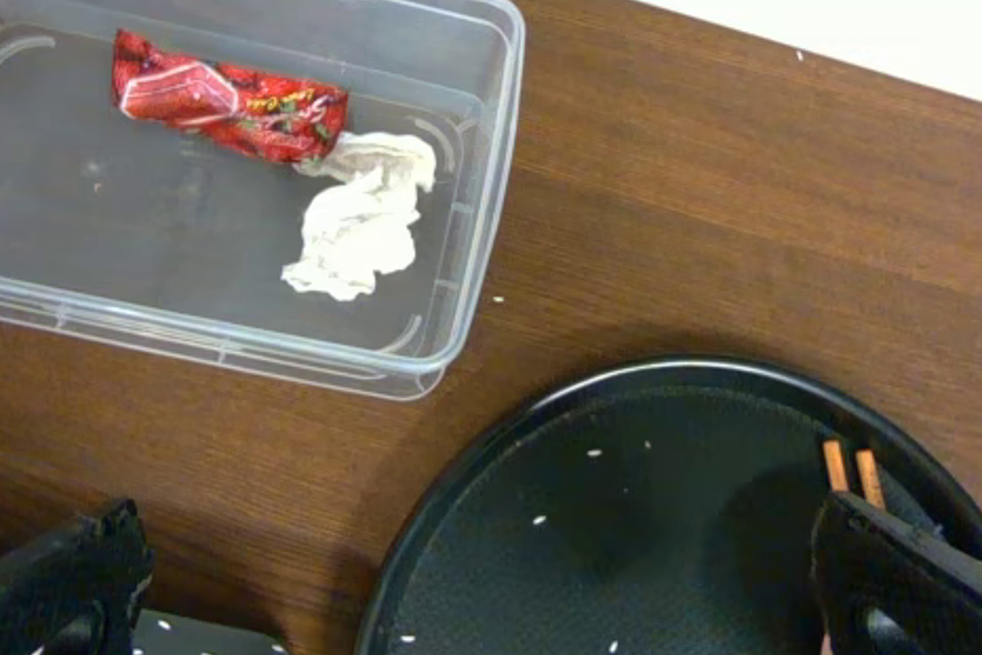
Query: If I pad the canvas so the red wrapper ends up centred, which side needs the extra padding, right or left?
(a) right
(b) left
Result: b
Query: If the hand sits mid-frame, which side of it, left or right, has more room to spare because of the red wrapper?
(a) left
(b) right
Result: b
